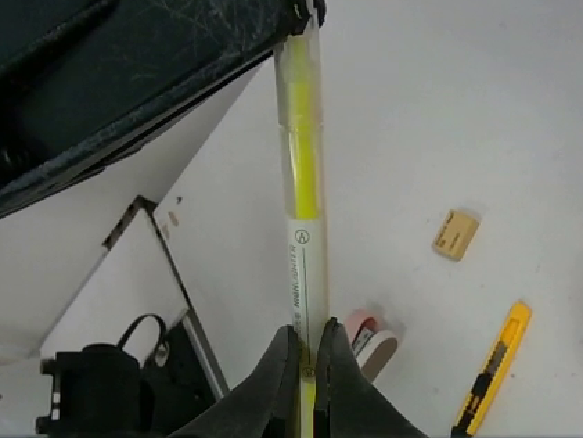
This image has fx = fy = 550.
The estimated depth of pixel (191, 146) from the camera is 28.8 inches.
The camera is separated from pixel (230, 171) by 24.6 inches.
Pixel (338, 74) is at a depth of 21.8 inches.
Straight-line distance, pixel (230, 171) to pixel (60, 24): 20.0 inches.
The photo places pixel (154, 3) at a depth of 4.4 inches.
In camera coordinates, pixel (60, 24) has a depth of 4.7 inches.
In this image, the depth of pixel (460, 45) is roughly 18.1 inches.
